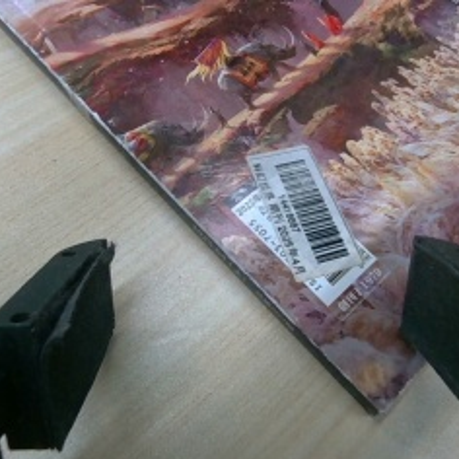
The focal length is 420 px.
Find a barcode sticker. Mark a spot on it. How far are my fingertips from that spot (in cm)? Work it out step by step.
Where the fingertips would meet: at (261, 261), depth: about 11.4 cm
Barcode sticker: at (321, 251), depth: about 11.0 cm
Forward = object depth - fingertip depth = 11.0 - 11.4 = -0.4 cm
Right of the fingertips: about 1.5 cm
Down from the fingertips: about -0.3 cm
Total distance = sqrt(forward^2 + right^2 + down^2) = sqrt((-0.4)^2 + 1.5^2 + (-0.3)^2) = 1.6 cm
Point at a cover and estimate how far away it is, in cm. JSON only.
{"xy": [339, 127], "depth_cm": 12.9}
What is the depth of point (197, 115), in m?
0.128
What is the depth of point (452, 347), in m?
0.075
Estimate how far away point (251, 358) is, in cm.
10.2
